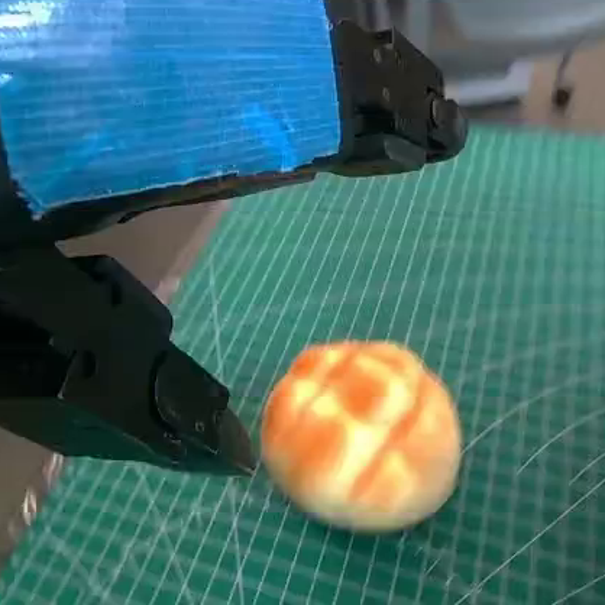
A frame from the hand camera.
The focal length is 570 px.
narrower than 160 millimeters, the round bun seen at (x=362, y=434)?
yep
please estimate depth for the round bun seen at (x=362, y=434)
19.9 centimeters
